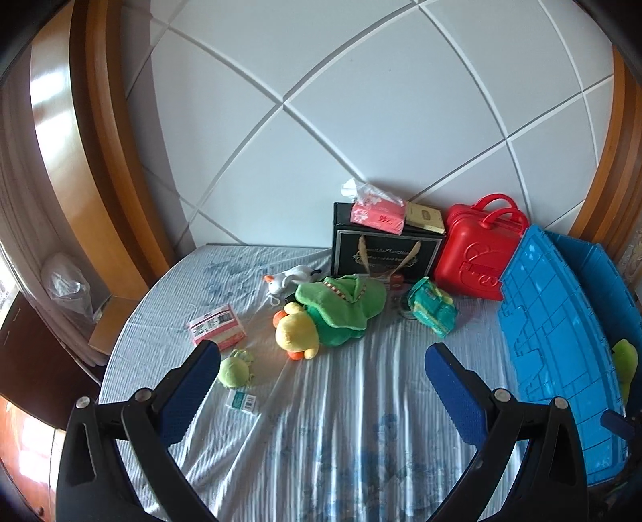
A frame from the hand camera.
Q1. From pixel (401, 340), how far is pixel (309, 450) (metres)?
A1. 0.326 m

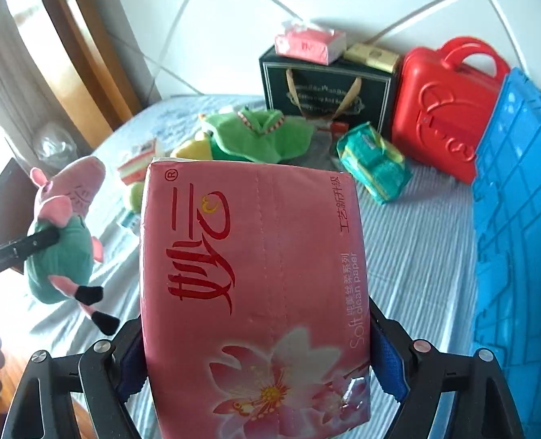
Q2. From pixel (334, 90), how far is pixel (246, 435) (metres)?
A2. 0.536 m

